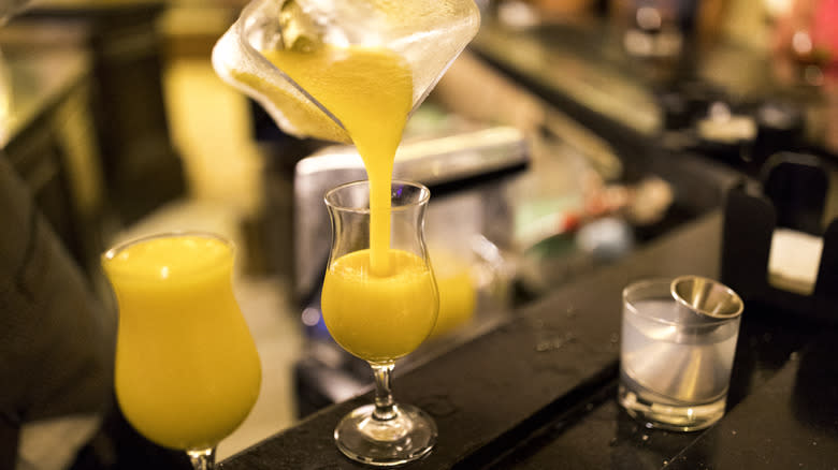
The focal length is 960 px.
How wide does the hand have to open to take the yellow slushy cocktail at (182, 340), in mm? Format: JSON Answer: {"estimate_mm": 73}
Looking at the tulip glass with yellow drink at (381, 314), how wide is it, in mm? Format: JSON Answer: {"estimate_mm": 66}
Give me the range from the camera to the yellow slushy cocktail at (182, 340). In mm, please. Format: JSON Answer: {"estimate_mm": 530}
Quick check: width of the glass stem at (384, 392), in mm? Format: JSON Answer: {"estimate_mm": 10}
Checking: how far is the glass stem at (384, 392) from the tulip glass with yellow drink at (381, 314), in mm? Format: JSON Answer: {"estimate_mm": 55}
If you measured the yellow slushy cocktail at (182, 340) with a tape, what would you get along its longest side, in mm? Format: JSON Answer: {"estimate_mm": 118}
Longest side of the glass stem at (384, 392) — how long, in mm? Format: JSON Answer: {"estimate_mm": 33}
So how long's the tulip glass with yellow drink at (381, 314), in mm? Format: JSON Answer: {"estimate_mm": 165}
